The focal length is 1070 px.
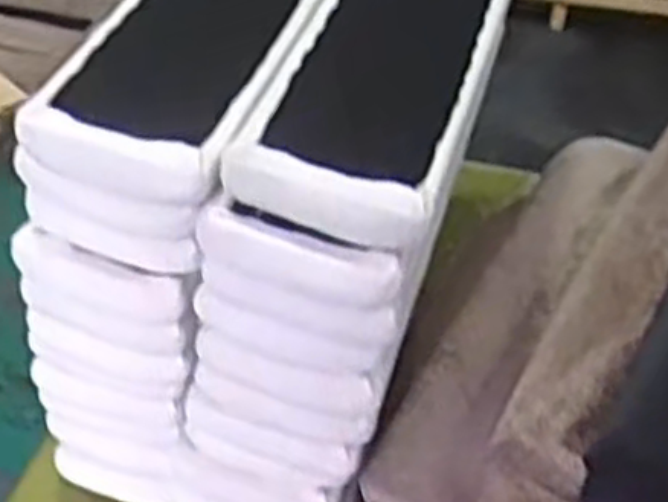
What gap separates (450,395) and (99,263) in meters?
0.31

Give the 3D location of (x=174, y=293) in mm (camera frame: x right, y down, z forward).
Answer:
(-106, 28, 704)

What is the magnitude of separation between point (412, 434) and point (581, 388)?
0.435 feet

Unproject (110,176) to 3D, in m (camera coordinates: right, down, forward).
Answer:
(-0.138, -0.046, 0.651)

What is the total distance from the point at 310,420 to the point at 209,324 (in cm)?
9.7

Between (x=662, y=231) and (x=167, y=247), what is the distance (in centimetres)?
46.4

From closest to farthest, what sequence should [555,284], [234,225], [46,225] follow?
[234,225], [46,225], [555,284]

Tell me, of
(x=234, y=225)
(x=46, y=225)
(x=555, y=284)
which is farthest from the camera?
(x=555, y=284)

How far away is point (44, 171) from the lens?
2.160 ft

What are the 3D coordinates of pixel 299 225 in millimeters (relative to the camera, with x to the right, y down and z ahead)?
(-21, -15, 631)

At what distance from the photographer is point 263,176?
625mm

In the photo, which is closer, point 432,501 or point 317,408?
point 317,408

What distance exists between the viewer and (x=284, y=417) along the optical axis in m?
0.73

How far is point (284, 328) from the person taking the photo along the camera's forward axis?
2.185 feet

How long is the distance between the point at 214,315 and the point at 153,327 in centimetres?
6.2

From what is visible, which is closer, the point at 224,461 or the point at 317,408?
the point at 317,408

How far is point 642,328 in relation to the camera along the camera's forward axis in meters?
0.83

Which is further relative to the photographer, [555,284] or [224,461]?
[555,284]

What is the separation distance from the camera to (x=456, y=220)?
4.017 feet

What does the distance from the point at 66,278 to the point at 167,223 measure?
4.11 inches

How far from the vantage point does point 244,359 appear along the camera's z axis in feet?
2.31

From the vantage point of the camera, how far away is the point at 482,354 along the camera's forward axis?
902 mm

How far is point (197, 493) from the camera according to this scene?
32.35 inches
